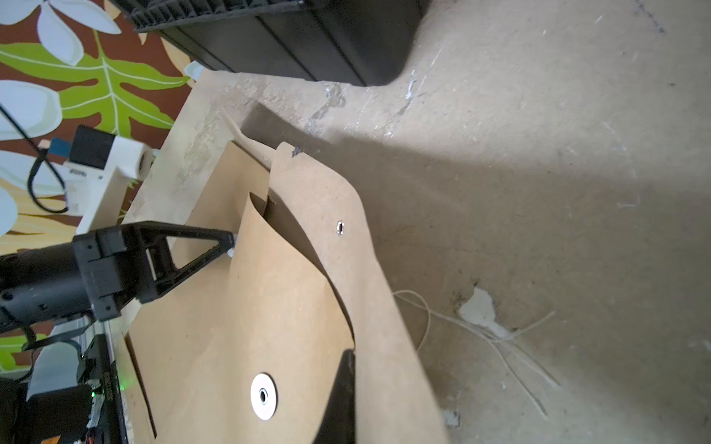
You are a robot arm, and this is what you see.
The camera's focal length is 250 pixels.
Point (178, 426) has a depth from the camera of 26 cm.
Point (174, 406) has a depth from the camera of 27 cm.
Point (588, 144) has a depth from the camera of 14 cm.
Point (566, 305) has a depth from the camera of 13 cm.
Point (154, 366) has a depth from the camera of 31 cm.
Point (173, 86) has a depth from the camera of 48 cm.
